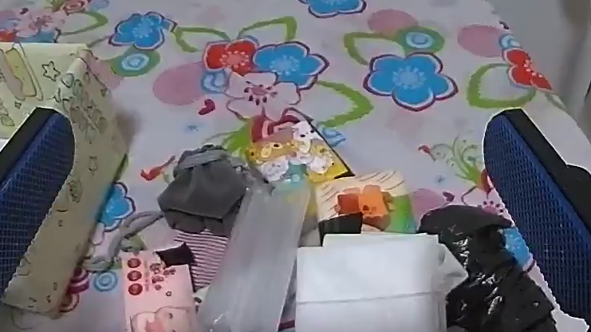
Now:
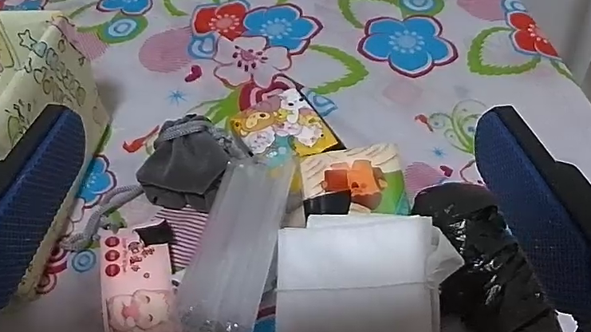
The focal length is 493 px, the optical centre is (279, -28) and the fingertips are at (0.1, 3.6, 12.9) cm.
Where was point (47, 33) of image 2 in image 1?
[73, 66]
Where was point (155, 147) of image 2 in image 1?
[175, 175]
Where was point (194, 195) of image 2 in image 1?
[213, 220]
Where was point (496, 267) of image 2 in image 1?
[497, 280]
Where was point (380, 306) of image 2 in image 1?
[392, 315]
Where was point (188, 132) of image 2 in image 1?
[207, 161]
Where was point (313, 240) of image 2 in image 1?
[328, 256]
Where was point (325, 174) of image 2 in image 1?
[338, 198]
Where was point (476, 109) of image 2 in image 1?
[475, 140]
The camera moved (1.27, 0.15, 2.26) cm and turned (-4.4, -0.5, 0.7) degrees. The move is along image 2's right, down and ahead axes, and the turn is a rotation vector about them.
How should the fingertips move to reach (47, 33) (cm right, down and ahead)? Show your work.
Same point in image 1: (73, 66)
Lens distortion: too large to triangulate
Depth by eye ≈ 27.3 cm
Right of the camera ≈ -14.0 cm
Down from the camera ≈ 3.7 cm
Offset = (right, down, depth) - fingertips = (-14.0, 3.7, 27.3) - (0.1, 3.6, 12.9) = (-14.1, 0.1, 14.4) cm
Is that point where the fingertips would close? no
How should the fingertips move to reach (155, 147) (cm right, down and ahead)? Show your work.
Same point in image 1: (175, 175)
Lens distortion: significant, but it mostly cancels in the depth
Corrected for the turn = (175, 175) rotated by (4.4, 0.5, -0.7) degrees = (185, 133)
Shift in x = 185 - 155 = 30 px
Pixels from centre = 185 - 279 = -94 px
Depth = (focal length * move right - pixels from centre * move ahead) / shift = (493 * 1.27 - (-94) * 2.26) / 30 = (626.11 - (-212.44)) / 30 = 838.55 / 30 = 28.0 cm
Right of the camera ≈ -7.5 cm
Down from the camera ≈ 10.6 cm
Offset = (right, down, depth) - fingertips = (-7.5, 10.6, 28.0) - (0.1, 3.6, 12.9) = (-7.6, 7.0, 15.1) cm
Is that point where the fingertips would close? no
